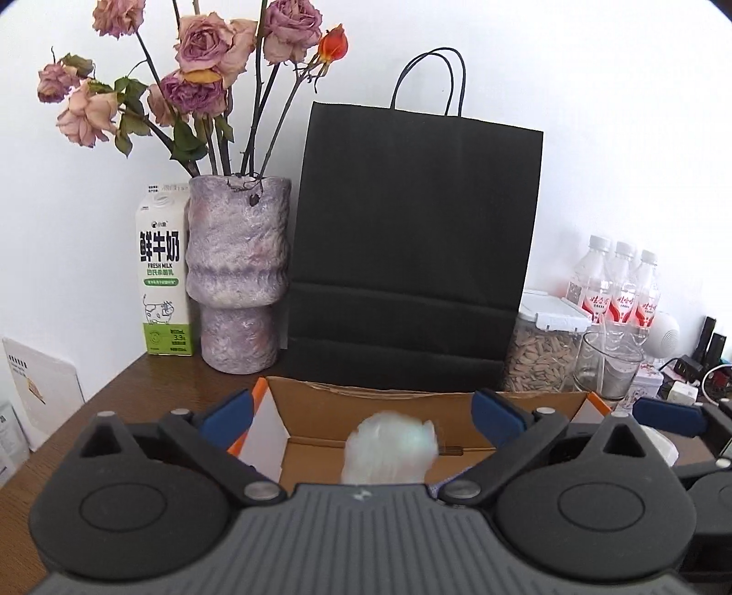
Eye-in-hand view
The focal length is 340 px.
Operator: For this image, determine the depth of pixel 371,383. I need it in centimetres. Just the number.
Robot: 39
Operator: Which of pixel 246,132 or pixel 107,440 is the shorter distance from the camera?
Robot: pixel 107,440
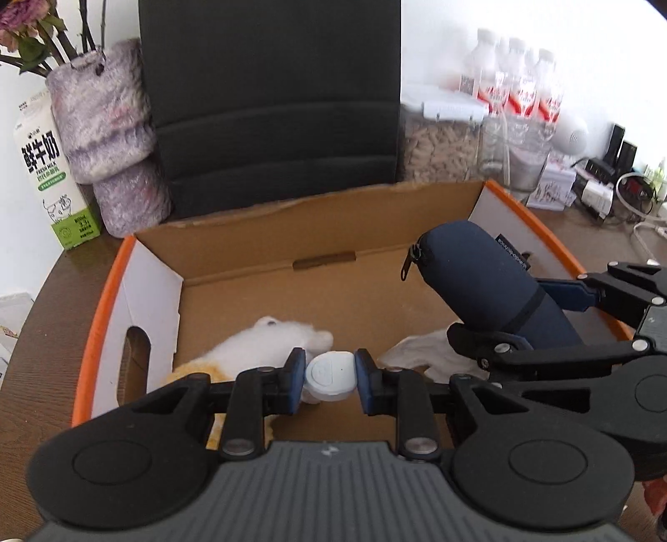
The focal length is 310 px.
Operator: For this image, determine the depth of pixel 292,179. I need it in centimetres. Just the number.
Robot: 33
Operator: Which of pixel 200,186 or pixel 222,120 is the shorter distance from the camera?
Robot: pixel 222,120
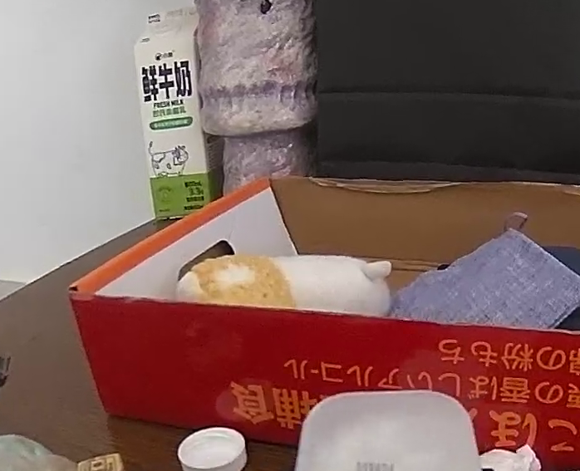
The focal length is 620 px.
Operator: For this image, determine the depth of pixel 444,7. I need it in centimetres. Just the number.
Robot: 48
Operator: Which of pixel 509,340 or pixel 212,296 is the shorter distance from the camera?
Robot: pixel 509,340
